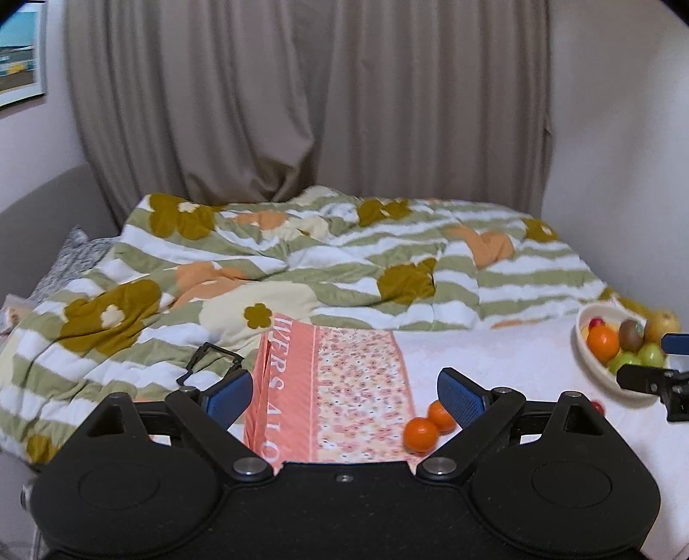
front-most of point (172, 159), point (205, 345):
point (205, 345)
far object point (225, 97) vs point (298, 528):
point (225, 97)
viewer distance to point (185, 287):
795 millimetres
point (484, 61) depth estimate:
1019 millimetres
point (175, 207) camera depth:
936 millimetres
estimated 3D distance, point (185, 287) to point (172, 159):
753 millimetres
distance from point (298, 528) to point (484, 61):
1582 millimetres
